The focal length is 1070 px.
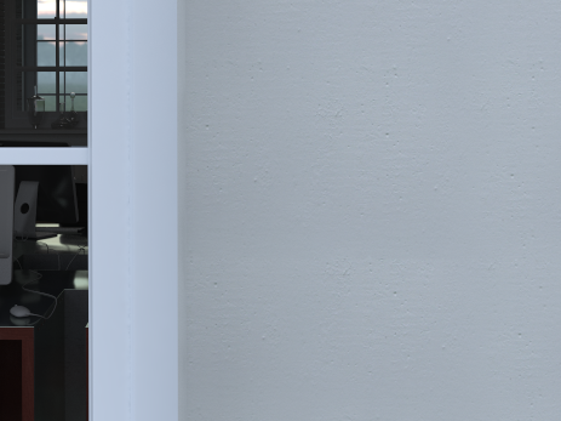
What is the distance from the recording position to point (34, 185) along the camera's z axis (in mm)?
5337

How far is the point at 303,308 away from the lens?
1551mm

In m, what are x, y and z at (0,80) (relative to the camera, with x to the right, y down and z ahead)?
(-1.89, -0.87, 7.08)

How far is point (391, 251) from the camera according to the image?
60.9 inches

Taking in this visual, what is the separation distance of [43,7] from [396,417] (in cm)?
613

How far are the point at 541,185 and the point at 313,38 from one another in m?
0.38

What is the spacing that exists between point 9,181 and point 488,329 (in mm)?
2510

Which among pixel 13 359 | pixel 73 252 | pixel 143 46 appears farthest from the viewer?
pixel 73 252

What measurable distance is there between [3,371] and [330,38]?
3.28m

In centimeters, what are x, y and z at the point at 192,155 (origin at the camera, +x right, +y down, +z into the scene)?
(-13, -8, 152)

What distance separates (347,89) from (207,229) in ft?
0.92

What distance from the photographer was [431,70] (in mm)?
1520

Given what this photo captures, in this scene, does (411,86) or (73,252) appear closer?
(411,86)

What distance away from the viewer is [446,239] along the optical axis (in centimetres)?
155

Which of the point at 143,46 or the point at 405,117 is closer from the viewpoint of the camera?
the point at 143,46

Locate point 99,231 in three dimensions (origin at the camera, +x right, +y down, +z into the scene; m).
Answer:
(-0.24, 0.03, 1.40)

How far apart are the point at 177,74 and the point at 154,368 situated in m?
0.40

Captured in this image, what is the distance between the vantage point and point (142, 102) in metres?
1.37

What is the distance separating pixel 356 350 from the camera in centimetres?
156

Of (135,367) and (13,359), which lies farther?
(13,359)

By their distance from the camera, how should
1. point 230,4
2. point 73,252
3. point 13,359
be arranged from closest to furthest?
point 230,4
point 13,359
point 73,252

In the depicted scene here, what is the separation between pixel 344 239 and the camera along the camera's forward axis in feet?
5.06

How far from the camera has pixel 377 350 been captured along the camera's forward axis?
1.56m
